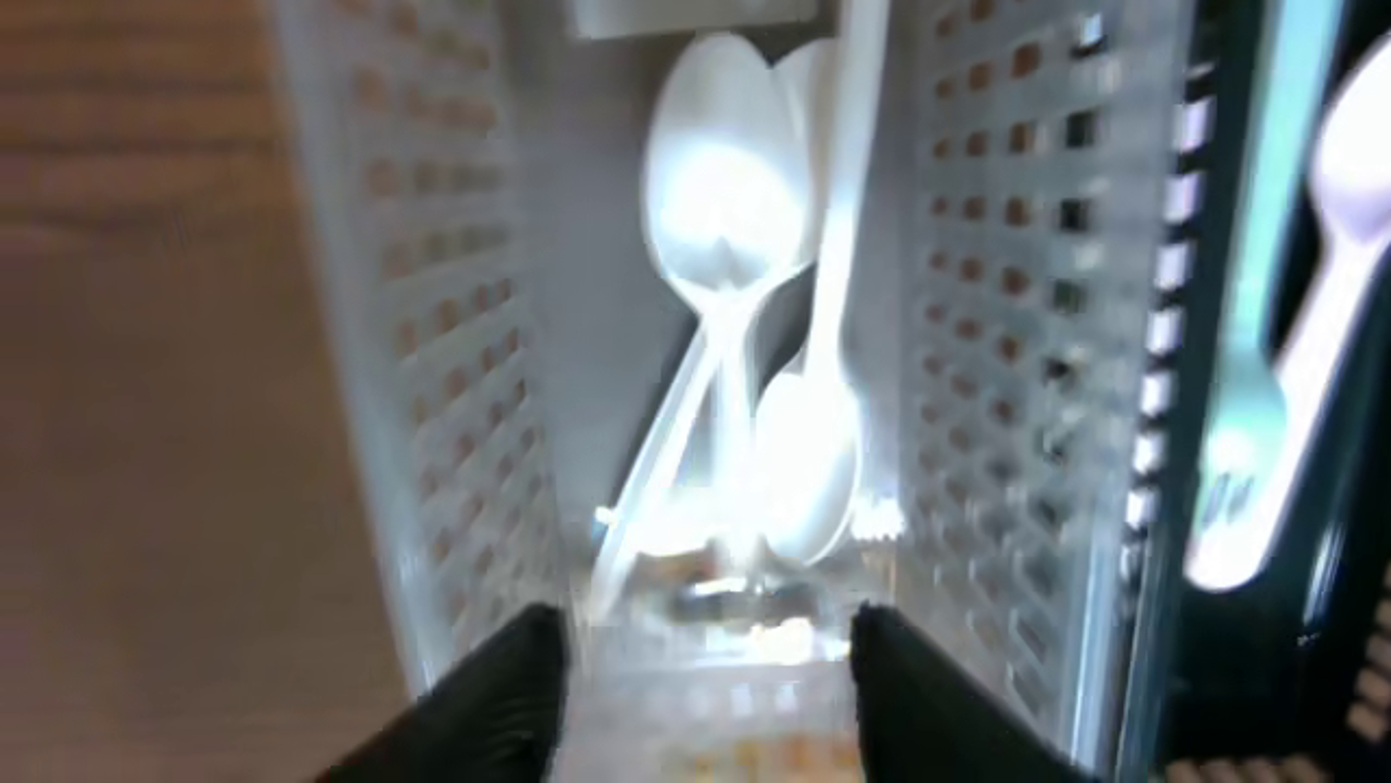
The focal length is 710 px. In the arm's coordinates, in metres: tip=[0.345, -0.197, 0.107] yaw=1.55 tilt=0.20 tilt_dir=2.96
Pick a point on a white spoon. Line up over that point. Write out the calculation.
White spoon: at (1350, 177)
Going straight down, the gripper lands at: (684, 409)
Gap right in the image ~ 0.165 m
Gap up in the image ~ 0.065 m
Image right, in the arm's axes = (cos(yaw), sin(yaw)) = (cos(1.55), sin(1.55)) = (0.021, 1.000)
Image up, in the arm's axes = (-sin(yaw), cos(yaw)) = (-1.000, 0.021)
Move = gap right * image right + gap up * image up = 0.165 * (0.021, 1.000) + 0.065 * (-1.000, 0.021) = (-0.062, 0.166) m
Target = tip + move = (0.345, -0.197) + (-0.062, 0.166) = (0.283, -0.031) m
Length of the move = sqrt((-0.062)**2 + 0.166**2) = 0.177 m
Lined up to begin with (within 0.02 m)? 0.177 >= 0.02, so no
